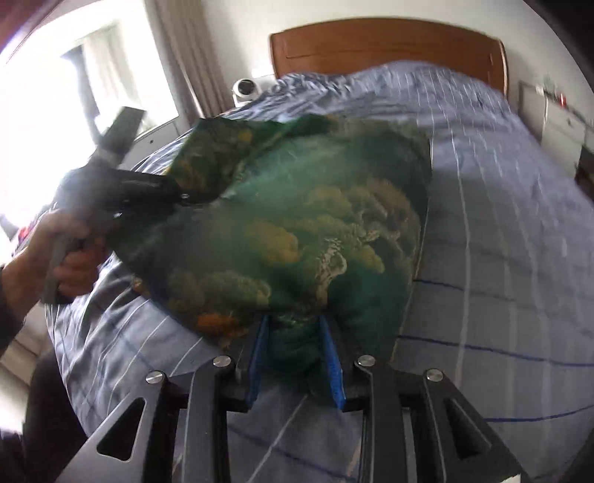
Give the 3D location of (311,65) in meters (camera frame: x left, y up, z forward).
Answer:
(-0.141, 1.427, 1.246)

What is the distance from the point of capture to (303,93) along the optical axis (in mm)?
1051

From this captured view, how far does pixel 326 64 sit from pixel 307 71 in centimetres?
16.8

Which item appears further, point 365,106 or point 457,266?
point 365,106

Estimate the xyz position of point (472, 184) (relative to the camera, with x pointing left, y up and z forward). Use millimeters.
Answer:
(-222, 90, 206)

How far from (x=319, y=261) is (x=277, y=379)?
0.077 meters

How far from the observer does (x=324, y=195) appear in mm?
133

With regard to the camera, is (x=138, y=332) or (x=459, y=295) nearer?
(x=459, y=295)

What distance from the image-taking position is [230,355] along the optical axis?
0.081 meters

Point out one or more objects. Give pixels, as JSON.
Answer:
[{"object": "curtain", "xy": [186, 56]}]

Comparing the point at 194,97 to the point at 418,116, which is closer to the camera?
the point at 418,116

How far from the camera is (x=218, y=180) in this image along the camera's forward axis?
0.713ft

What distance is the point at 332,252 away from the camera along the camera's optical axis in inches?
4.44

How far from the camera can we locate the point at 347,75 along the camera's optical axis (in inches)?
44.07

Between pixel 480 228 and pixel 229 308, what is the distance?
21.9cm

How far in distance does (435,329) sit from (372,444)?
0.095m

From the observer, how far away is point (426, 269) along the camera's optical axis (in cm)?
14.2

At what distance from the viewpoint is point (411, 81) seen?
803 mm
